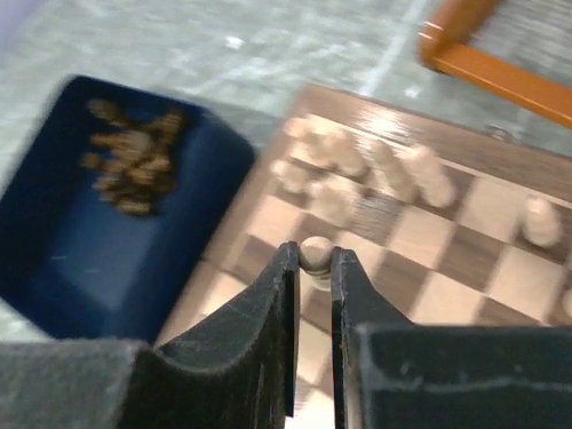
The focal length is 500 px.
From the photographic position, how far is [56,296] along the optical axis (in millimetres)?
439

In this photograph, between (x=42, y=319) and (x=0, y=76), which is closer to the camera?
(x=42, y=319)

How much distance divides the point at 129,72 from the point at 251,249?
0.267 m

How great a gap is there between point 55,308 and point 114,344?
1.429 ft

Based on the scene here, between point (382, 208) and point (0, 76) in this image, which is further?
point (0, 76)

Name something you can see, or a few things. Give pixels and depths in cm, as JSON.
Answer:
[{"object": "dark blue tray", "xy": [74, 270], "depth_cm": 44.0}]

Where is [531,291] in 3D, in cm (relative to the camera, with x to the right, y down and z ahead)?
(12.4, 3.9, 24.0)

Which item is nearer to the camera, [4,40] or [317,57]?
[317,57]

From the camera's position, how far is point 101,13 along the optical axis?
55.8 centimetres

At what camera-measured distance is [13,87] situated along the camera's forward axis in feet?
1.947

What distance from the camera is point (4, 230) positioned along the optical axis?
1.441ft

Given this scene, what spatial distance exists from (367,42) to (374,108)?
8.0cm

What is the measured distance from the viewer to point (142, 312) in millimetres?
335

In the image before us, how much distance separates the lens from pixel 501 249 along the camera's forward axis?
25.3 centimetres

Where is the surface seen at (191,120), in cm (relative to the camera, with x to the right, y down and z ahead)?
(-7.7, -7.8, 42.0)

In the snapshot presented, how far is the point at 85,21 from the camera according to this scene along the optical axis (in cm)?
56.7

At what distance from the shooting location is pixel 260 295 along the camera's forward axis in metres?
0.106

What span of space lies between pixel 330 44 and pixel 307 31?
29 millimetres
